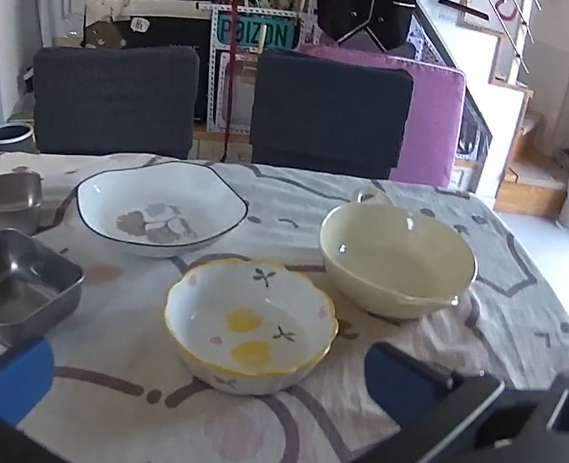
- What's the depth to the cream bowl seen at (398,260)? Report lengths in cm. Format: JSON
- {"answer_cm": 56.5}
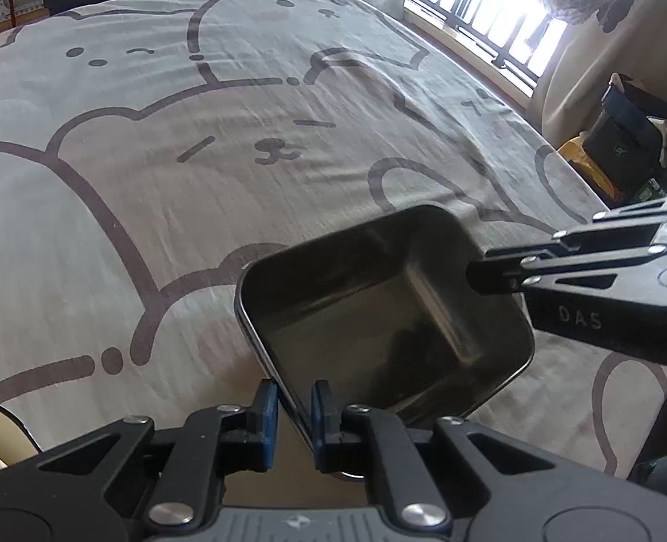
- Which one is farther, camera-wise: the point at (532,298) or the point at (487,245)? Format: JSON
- {"answer": "point at (487,245)"}
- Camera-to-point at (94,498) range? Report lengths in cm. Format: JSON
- {"answer_cm": 5.5}
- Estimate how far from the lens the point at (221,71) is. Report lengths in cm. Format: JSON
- {"answer_cm": 35.8}
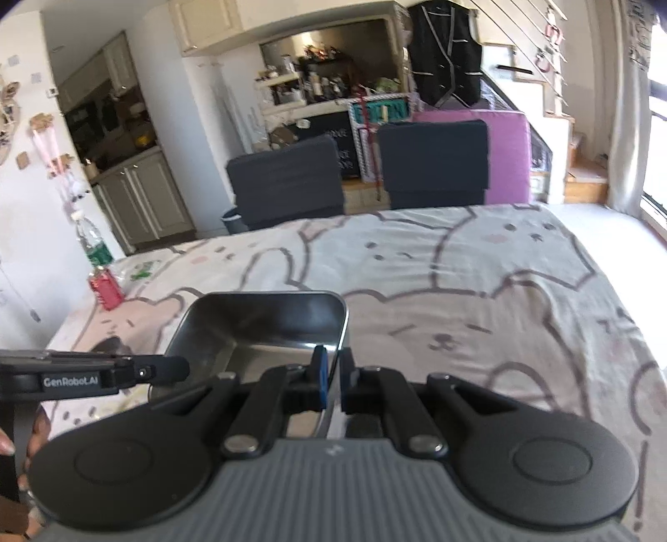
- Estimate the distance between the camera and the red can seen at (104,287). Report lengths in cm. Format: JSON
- {"answer_cm": 56.2}
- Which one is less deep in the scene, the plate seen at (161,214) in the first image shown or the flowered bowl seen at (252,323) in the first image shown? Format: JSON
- {"answer": "flowered bowl"}
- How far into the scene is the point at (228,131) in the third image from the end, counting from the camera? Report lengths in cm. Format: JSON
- {"answer_cm": 226.7}
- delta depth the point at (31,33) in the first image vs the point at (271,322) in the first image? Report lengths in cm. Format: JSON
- {"answer_cm": 175.1}
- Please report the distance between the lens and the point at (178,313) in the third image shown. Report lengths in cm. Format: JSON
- {"answer_cm": 52.6}
